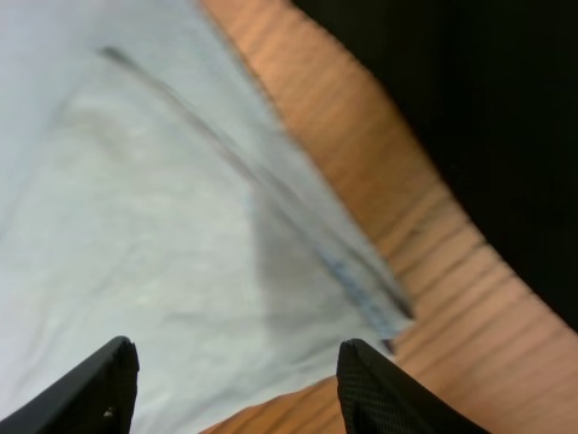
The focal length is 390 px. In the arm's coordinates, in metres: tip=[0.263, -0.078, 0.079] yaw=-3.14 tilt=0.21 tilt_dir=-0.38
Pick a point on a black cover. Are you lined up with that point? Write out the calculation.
Black cover: at (497, 70)
Going straight down, the gripper lands at: (276, 226)
Gap right in the image ≈ 0.075 m
Gap up in the image ≈ 0.067 m
Image right, in the arm's axes = (cos(yaw), sin(yaw)) = (cos(-3.14), sin(-3.14)) = (-1.000, -0.002)
Image up, in the arm's axes = (-sin(yaw), cos(yaw)) = (0.002, -1.000)
Move = gap right × image right + gap up × image up = 0.075 × (-1.000, -0.002) + 0.067 × (0.002, -1.000) = (-0.075, -0.067) m
Goal = tip + move = (0.263, -0.078) + (-0.075, -0.067) = (0.188, -0.145) m
Length of the move = √((-0.075)² + (-0.067)²) = 0.101 m
Lined up (within 0.02 m)? 0.101 ≥ 0.02, so no
